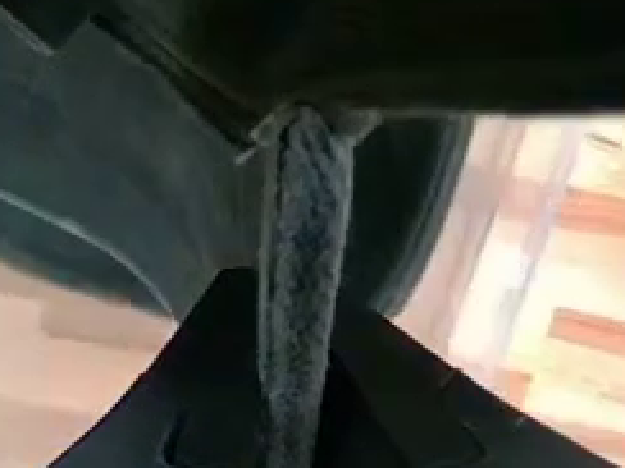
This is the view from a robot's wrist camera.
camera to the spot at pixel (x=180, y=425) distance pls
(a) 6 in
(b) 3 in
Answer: (b)
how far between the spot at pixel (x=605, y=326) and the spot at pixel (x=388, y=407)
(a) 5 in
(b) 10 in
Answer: (b)
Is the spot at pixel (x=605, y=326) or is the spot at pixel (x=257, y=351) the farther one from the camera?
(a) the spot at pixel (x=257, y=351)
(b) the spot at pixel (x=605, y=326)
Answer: (b)
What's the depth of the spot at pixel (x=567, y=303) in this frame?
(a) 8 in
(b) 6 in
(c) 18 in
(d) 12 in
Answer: (d)
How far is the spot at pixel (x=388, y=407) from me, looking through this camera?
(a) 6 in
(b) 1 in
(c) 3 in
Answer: (c)
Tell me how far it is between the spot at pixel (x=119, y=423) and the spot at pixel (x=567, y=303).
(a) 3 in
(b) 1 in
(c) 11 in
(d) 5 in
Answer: (c)
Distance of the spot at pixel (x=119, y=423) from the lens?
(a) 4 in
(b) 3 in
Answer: (b)
